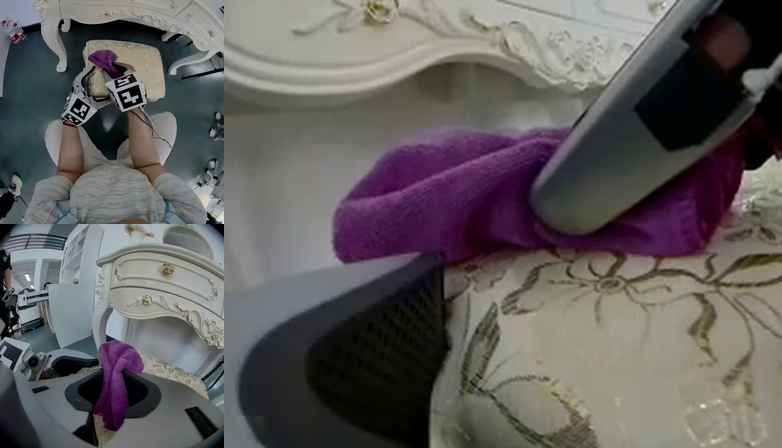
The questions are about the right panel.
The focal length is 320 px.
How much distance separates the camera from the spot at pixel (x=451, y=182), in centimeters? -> Around 13.6 centimeters
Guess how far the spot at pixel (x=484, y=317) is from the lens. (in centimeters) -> Around 10.5 centimeters
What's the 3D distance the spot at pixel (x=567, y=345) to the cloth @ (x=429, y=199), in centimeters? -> Around 8.1 centimeters
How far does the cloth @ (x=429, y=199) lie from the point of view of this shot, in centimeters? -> Around 14.0 centimeters
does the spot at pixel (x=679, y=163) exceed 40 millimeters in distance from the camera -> Yes
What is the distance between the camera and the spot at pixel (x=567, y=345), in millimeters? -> Around 82 millimeters
